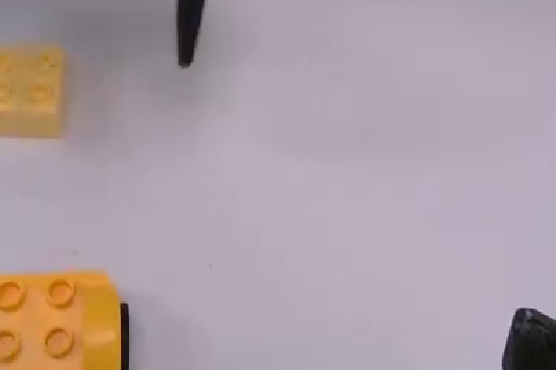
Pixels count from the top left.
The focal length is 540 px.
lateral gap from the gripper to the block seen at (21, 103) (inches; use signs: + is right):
-3.6
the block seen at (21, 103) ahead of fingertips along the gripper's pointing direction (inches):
5.2
